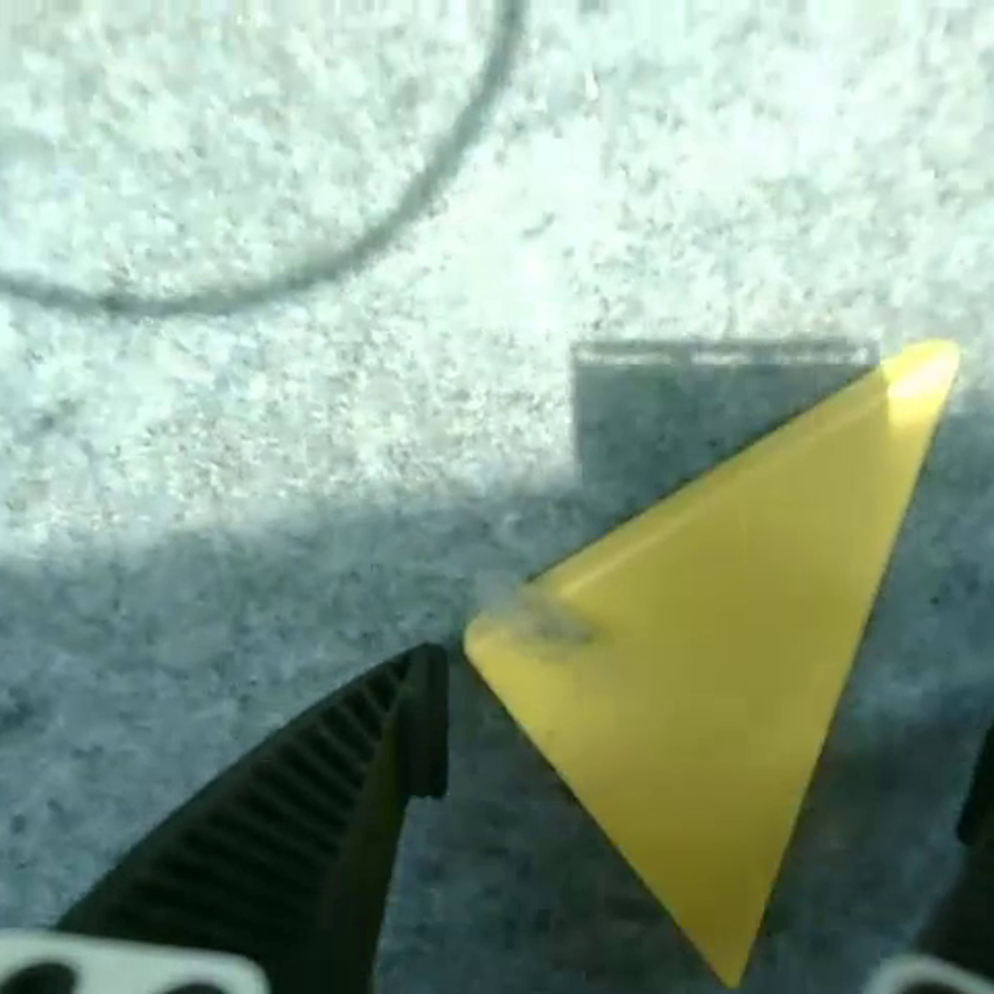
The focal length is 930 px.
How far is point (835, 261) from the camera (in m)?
0.114
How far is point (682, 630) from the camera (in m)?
0.117
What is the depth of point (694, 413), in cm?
12.1
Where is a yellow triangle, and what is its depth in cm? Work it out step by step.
Position in the image: (682, 715)
Endpoints: (559, 564), (848, 666)
Size in the image = √((848 - 559)² + (666 - 564)²) = 306 px
True size ≈ 3.8 cm
Distance = focal length · true size / size in the image = 930 · 3.8 / 306 = 11.5 cm
